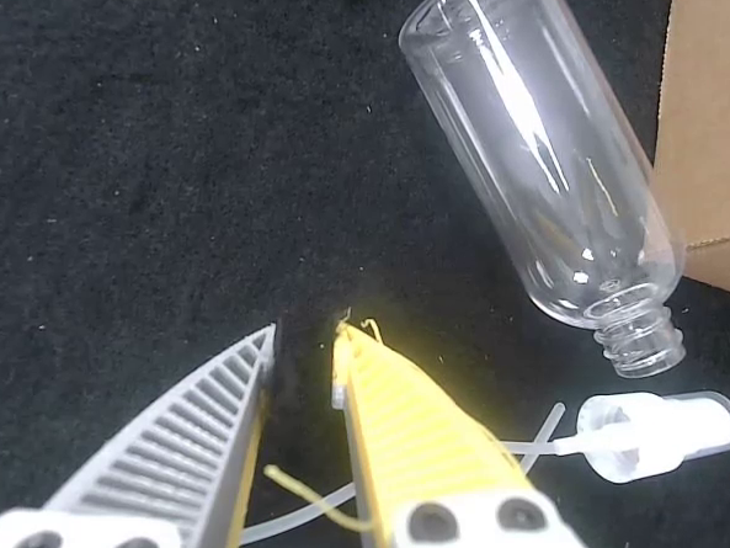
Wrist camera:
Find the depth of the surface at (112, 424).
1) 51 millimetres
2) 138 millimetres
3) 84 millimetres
2) 138 millimetres
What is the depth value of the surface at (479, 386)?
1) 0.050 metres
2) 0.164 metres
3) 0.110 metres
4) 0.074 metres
2) 0.164 metres
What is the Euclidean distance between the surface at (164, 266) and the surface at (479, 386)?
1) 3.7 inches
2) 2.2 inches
1) 3.7 inches
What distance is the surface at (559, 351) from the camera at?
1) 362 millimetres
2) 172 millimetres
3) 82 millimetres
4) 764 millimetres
2) 172 millimetres
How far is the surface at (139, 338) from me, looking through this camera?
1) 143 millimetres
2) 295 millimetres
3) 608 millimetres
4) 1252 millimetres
1) 143 millimetres
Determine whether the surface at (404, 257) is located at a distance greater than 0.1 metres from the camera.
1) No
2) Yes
2) Yes
